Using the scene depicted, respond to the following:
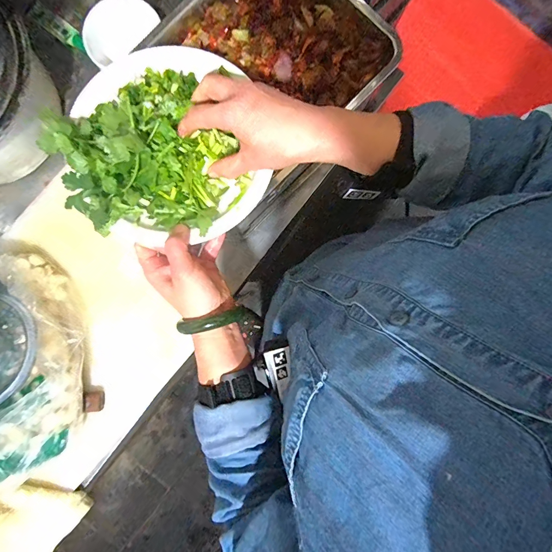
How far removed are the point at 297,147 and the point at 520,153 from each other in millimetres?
195

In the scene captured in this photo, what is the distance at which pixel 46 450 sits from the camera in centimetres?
51.1

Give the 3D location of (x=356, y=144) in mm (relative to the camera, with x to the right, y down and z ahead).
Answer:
(74, -122, 310)

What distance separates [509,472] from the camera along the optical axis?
130 mm

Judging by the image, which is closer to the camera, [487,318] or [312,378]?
[487,318]

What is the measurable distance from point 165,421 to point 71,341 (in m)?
0.972

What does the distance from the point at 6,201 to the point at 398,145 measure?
0.701 metres

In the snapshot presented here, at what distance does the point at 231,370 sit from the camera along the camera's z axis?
13.60 inches

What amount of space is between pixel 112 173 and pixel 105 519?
161.2 centimetres

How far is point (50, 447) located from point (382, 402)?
22.16 inches

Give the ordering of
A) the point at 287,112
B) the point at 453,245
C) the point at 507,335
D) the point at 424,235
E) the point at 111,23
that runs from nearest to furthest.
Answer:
the point at 507,335 < the point at 453,245 < the point at 424,235 < the point at 287,112 < the point at 111,23

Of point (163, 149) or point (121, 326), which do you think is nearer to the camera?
point (163, 149)

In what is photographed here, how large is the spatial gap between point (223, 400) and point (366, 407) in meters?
0.192

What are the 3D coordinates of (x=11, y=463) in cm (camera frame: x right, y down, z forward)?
(-38.4, 27.2, 48.8)

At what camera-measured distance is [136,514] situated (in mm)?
1417

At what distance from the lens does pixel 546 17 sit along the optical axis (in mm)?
1694

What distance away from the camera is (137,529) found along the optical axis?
4.645 ft

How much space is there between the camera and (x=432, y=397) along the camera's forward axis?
16.2cm

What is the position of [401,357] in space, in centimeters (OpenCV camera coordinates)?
(6.8, 4.4, 18.2)

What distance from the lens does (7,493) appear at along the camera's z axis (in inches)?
22.06

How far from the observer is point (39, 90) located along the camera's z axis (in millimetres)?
587

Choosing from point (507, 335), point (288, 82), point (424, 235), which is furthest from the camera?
point (288, 82)
